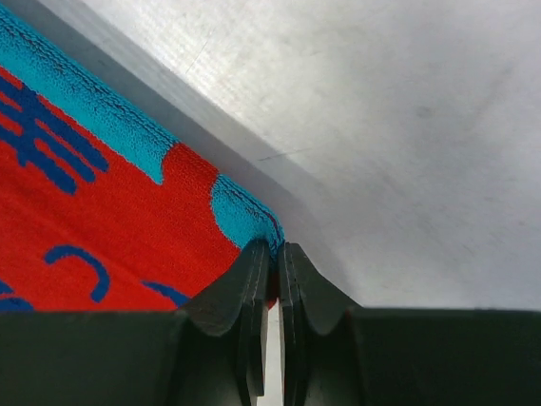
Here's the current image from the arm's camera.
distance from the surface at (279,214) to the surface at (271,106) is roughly 5 cm
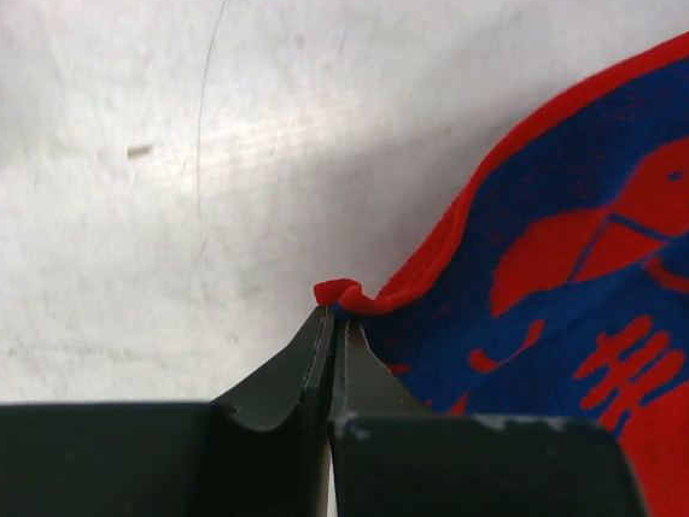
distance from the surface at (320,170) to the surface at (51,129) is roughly 13 cm
